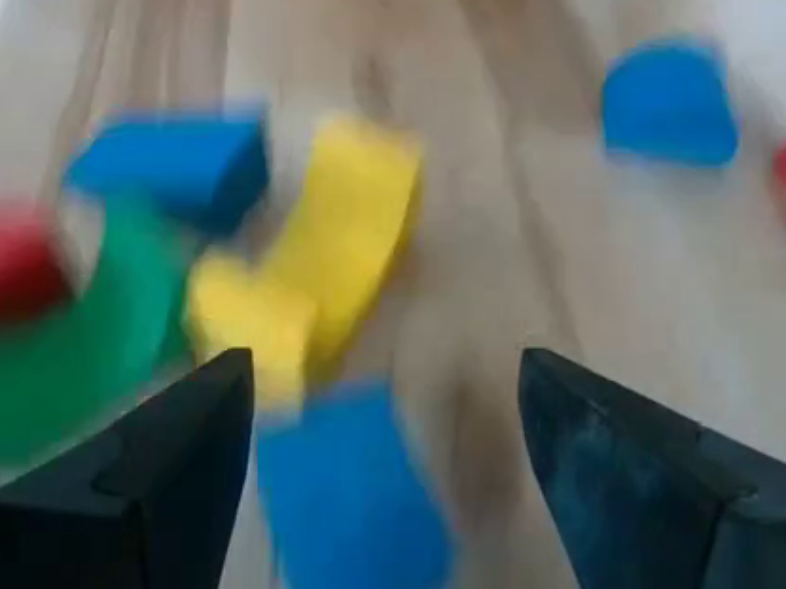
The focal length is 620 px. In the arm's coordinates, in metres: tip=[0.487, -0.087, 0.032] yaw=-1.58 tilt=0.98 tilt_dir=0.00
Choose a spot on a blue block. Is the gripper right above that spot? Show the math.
Blue block: at (343, 493)
Spot straight below the gripper: (389, 416)
Offset right in the image ≈ -0.009 m
Offset up in the image ≈ -0.015 m
Image right, in the arm's axes = (cos(yaw), sin(yaw)) = (cos(-1.58), sin(-1.58)) = (-0.009, -1.000)
Image up, in the arm's axes = (-sin(yaw), cos(yaw)) = (1.000, -0.009)
Move = offset right × image right + offset up × image up = -0.009 × (-0.009, -1.000) + (-0.015) × (1.000, -0.009) = (-0.015, 0.009) m
Goal = tip + move = (0.487, -0.087) + (-0.015, 0.009) = (0.472, -0.078) m
Length of the move = √((-0.015)² + 0.009²) = 0.017 m
Lined up (within 0.02 m)? 0.017 < 0.02, so yes
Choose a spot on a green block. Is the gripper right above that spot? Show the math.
Green block: at (52, 353)
Spot straight below the gripper: (389, 416)
Offset right in the image ≈ -0.075 m
Offset up in the image ≈ 0.018 m
Image right, in the arm's axes = (cos(yaw), sin(yaw)) = (cos(-1.58), sin(-1.58)) = (-0.009, -1.000)
Image up, in the arm's axes = (-sin(yaw), cos(yaw)) = (1.000, -0.009)
Move = offset right × image right + offset up × image up = -0.075 × (-0.009, -1.000) + 0.018 × (1.000, -0.009) = (0.019, 0.075) m
Goal = tip + move = (0.487, -0.087) + (0.019, 0.075) = (0.506, -0.012) m
Length of the move = √(0.019² + 0.075²) = 0.077 m
Lined up (within 0.02 m)? 0.077 ≥ 0.02, so no
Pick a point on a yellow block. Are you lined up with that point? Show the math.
Yellow block: at (317, 267)
Spot straight below the gripper: (389, 416)
Offset right in the image ≈ -0.015 m
Offset up in the image ≈ 0.038 m
Image right, in the arm's axes = (cos(yaw), sin(yaw)) = (cos(-1.58), sin(-1.58)) = (-0.009, -1.000)
Image up, in the arm's axes = (-sin(yaw), cos(yaw)) = (1.000, -0.009)
Move = offset right × image right + offset up × image up = -0.015 × (-0.009, -1.000) + 0.038 × (1.000, -0.009) = (0.038, 0.015) m
Goal = tip + move = (0.487, -0.087) + (0.038, 0.015) = (0.525, -0.072) m
Length of the move = √(0.038² + 0.015²) = 0.041 m
Lined up (within 0.02 m)? 0.041 ≥ 0.02, so no
